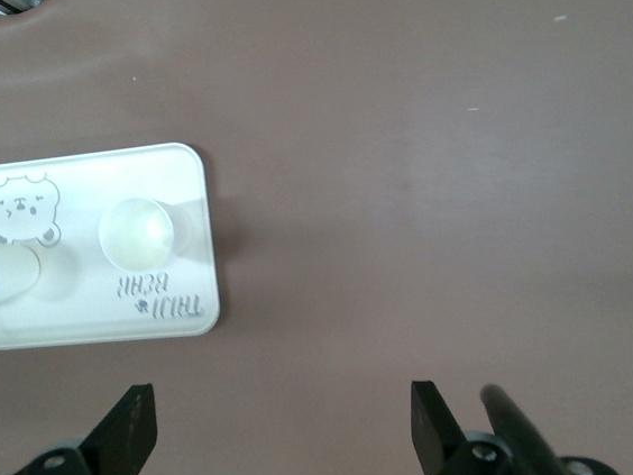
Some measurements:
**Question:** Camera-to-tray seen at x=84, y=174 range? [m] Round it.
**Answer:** About 0.51 meters

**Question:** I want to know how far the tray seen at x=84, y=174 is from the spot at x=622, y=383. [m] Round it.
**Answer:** About 0.65 meters

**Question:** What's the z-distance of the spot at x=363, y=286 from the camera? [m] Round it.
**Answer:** About 0.49 meters

